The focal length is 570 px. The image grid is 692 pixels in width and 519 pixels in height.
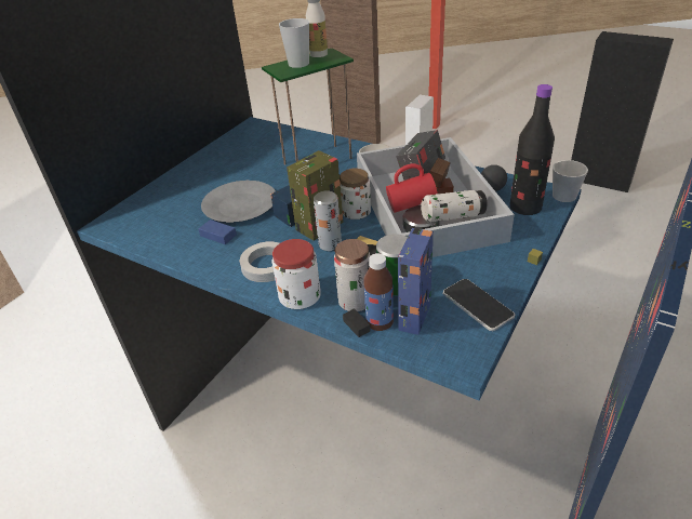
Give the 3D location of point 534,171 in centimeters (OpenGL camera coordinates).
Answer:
(42.4, 19.8, -128.5)

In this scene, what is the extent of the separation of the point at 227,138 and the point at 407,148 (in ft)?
2.126

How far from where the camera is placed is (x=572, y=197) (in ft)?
4.532

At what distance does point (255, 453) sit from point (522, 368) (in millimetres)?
987

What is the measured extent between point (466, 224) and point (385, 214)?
7.25 inches

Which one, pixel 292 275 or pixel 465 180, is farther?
pixel 465 180

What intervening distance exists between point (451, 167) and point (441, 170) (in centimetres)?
18.7

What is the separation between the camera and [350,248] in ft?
3.546

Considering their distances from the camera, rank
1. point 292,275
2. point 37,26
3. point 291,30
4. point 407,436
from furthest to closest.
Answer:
point 407,436 → point 291,30 → point 37,26 → point 292,275

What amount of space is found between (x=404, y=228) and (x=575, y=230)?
5.382ft

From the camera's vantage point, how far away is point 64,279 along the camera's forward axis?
2.640 m

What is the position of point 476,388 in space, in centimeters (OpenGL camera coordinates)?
(22.4, -22.2, -98.2)

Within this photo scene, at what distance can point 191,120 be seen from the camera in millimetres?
1665

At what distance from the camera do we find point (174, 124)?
1612 mm

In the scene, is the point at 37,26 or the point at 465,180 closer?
the point at 37,26

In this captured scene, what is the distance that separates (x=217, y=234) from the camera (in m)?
1.343

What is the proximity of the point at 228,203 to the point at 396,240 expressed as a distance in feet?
1.766

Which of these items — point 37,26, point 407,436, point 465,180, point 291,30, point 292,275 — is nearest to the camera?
point 292,275

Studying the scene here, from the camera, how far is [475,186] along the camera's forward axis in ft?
4.604

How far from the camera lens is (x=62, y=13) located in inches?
48.98

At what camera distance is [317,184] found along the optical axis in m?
1.263

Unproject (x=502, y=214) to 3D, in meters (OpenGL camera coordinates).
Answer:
(0.340, 0.098, -1.242)
